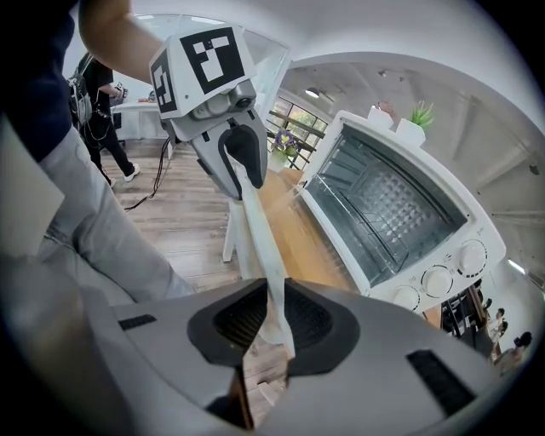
Determine whether the spot at x=261, y=229 is positioned farther from the camera than the spot at x=260, y=165. True or false?
Answer:
False
For this image, determine the depth of the spot at x=214, y=123. Reply in plain English.
Answer:
It's roughly 11 centimetres from the lens.
What's the camera's distance to the spot at x=385, y=169? Reply in plain English.
Answer:
About 35 centimetres from the camera.
So how far away from us is the spot at x=377, y=281 in this picture? Reply in plain English.
Answer:
21 centimetres from the camera.
I'd like the distance from the camera to the spot at x=344, y=322. Reply in plain English.
Answer:
The depth is 4 centimetres.
What is the depth value of the spot at x=318, y=298? Reply in plain English.
Answer:
It's roughly 7 centimetres from the lens.
